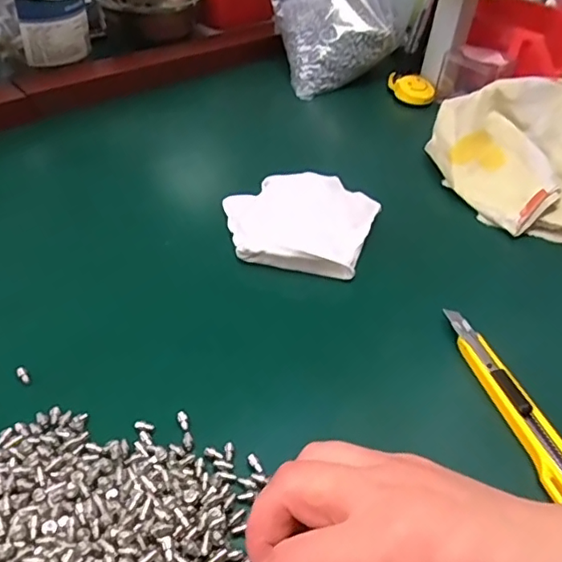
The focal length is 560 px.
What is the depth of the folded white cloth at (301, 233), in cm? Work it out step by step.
Endpoints: (222, 201), (371, 229)
True span ≈ 11.4 cm
Apparent span = sqrt((371 - 222)^2 + (229 - 201)^2) = 152 px
Distance from the camera = focal length * true span / apparent span = 560 * 11.4 / 152 = 42.0 cm
